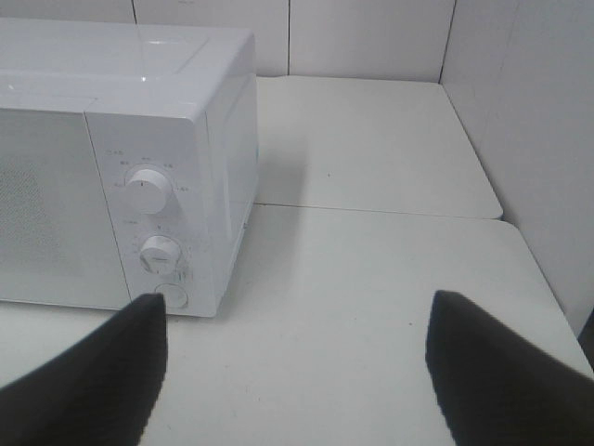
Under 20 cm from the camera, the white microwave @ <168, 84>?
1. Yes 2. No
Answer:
2
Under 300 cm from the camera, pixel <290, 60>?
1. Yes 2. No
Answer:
1
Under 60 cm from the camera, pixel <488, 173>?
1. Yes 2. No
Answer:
2
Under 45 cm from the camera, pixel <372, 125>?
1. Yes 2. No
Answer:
2
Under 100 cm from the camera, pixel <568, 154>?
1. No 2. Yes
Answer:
2
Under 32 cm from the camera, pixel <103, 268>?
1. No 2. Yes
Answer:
1
